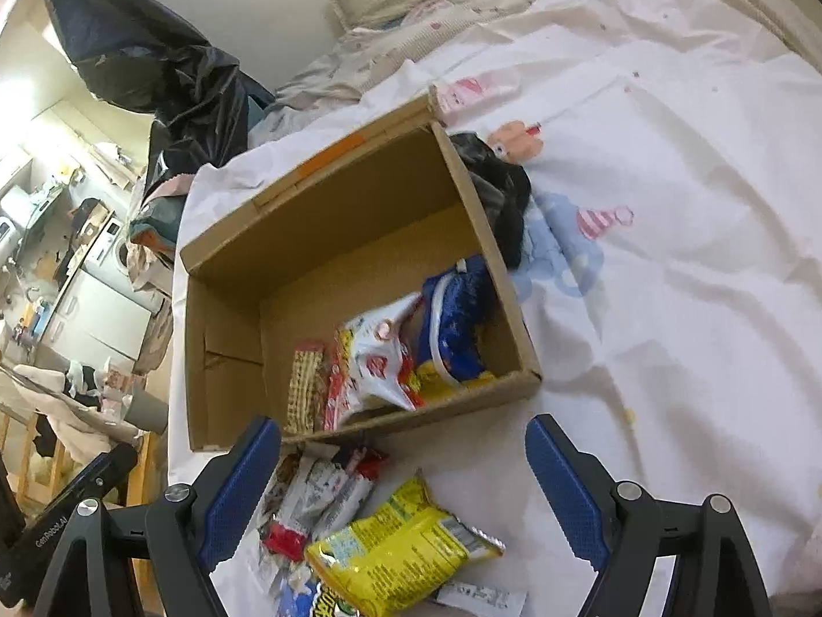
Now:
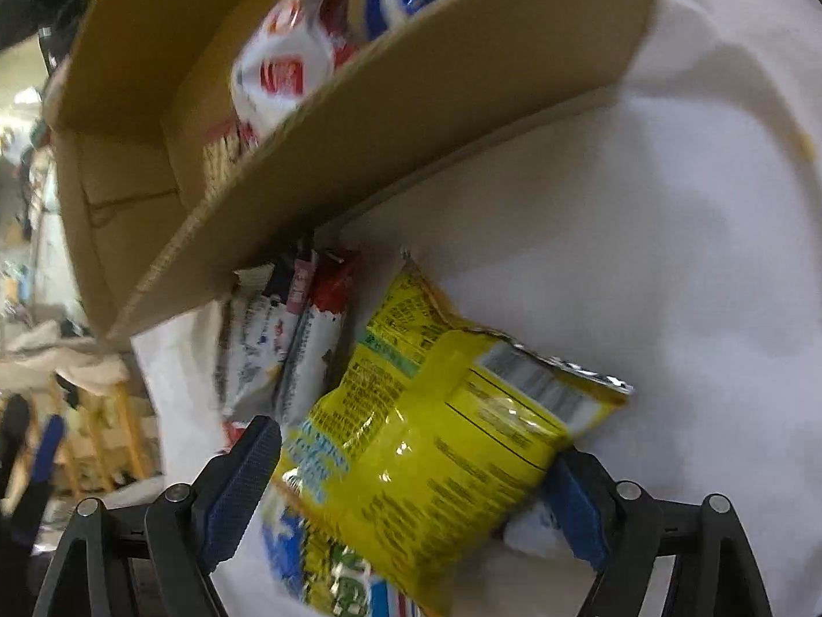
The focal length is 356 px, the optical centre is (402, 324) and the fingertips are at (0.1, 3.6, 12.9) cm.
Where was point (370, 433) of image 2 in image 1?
[380, 540]
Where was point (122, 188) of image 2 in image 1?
[226, 346]
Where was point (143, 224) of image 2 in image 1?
[235, 380]
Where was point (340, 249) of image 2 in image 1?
[376, 449]
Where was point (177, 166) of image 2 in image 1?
[265, 347]
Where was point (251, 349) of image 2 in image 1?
[317, 487]
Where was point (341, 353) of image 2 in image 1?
[368, 501]
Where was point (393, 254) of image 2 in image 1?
[404, 459]
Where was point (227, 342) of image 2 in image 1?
[294, 478]
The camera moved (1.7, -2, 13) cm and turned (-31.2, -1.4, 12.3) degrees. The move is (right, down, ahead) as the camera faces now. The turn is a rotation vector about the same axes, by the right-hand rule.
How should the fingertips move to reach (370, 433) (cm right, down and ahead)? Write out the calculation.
In image 1: (380, 540)
Lens distortion: too large to triangulate
Depth: about 9.3 cm
Right of the camera = (x - centre x) * depth / focal length = (370 - 402) * 9.3 / 356 = -0.8 cm
Down from the camera = (y - centre y) * depth / focal length = (433 - 324) * 9.3 / 356 = 2.8 cm
Offset = (right, down, depth) - fingertips = (-0.8, 2.8, 9.3) - (0.1, 3.6, 12.9) = (-0.9, -0.8, -3.6) cm
Between the fingers? maybe
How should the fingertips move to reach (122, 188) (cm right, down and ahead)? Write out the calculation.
In image 1: (226, 346)
Lens distortion: too large to triangulate
Depth: about 18.0 cm
Right of the camera: about -19.9 cm
Down from the camera: about -9.6 cm
Offset = (right, down, depth) - fingertips = (-19.9, -9.6, 18.0) - (0.1, 3.6, 12.9) = (-20.0, -13.2, 5.1) cm
Between the fingers? no
